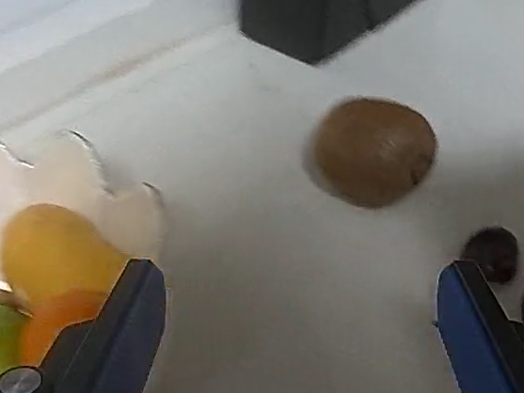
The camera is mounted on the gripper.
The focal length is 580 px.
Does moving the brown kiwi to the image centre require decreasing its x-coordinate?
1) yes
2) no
1) yes
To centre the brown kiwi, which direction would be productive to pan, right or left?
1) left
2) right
2) right
